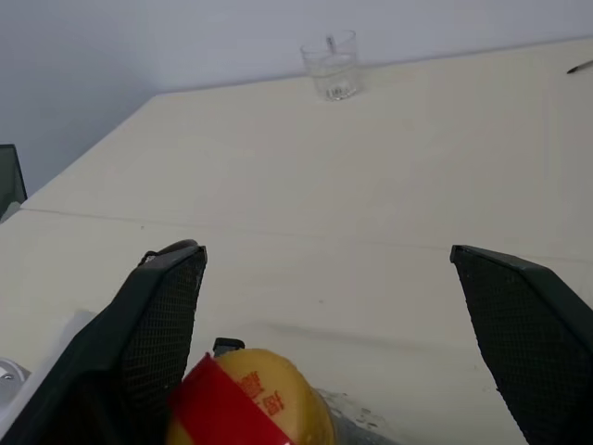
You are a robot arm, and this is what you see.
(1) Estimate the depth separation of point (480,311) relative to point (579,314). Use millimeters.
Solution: 26 mm
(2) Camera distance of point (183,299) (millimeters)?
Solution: 81 mm
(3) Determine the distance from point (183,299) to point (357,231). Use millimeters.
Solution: 280 mm
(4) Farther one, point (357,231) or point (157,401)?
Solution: point (357,231)
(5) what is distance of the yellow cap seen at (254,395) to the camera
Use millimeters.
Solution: 75 mm
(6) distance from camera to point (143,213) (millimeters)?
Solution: 484 mm
